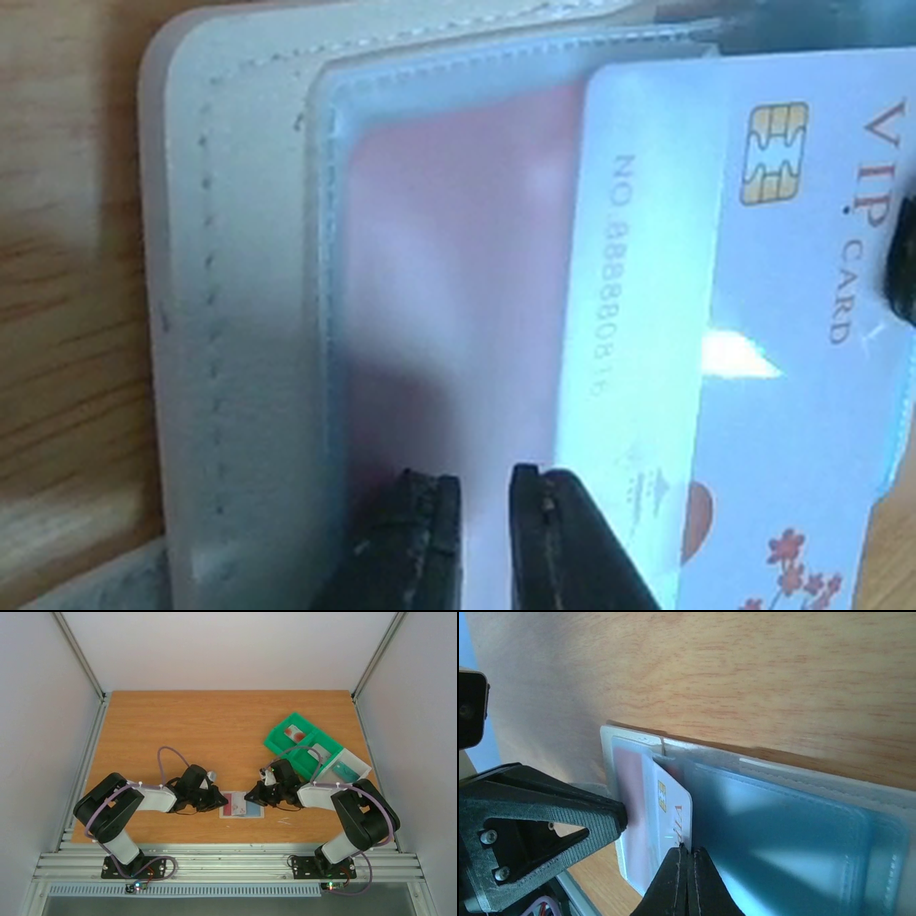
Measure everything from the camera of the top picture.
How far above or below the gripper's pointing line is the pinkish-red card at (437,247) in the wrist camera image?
up by 27mm
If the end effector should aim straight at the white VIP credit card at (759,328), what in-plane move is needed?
right by 31mm, then up by 2mm
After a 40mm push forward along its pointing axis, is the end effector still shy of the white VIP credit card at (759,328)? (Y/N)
N
